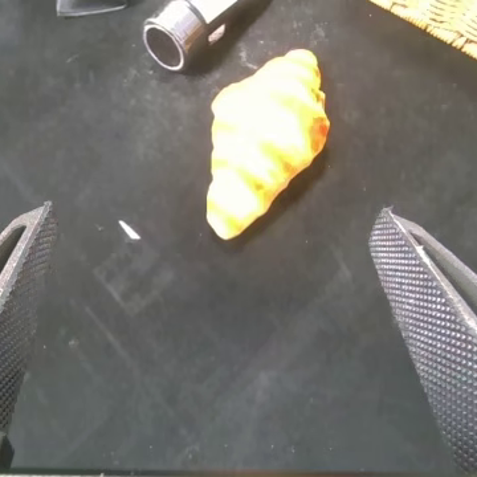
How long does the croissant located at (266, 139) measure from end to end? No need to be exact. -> 5 inches
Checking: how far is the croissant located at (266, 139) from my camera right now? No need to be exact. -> 11 inches
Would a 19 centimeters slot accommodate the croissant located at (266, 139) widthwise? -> Yes
